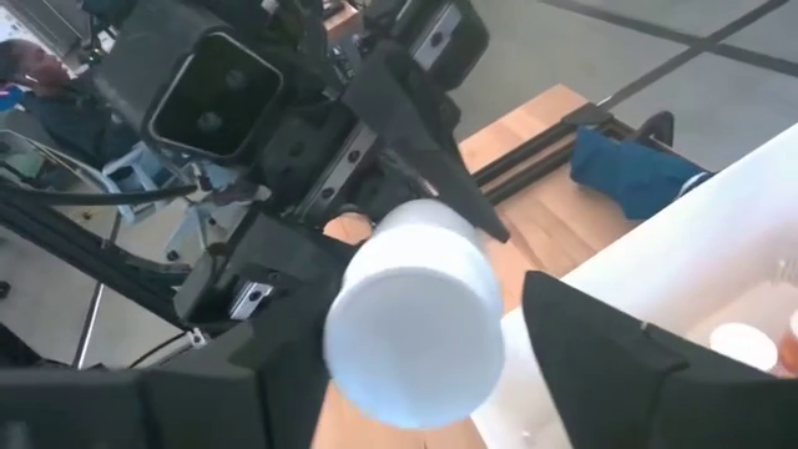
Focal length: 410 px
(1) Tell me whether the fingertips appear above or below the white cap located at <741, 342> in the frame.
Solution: In the frame, the fingertips are above the white cap located at <741, 342>.
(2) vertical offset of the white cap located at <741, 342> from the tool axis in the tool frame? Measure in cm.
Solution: Move 15.3 cm down.
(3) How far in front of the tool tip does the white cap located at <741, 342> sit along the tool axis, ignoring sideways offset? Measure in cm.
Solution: I'd say 18.2 cm.
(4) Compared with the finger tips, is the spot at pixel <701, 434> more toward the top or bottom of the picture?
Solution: The spot at pixel <701, 434> is nearer the bottom of the picture than the finger tips.
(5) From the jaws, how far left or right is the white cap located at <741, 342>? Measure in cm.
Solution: That's 27.3 cm right.
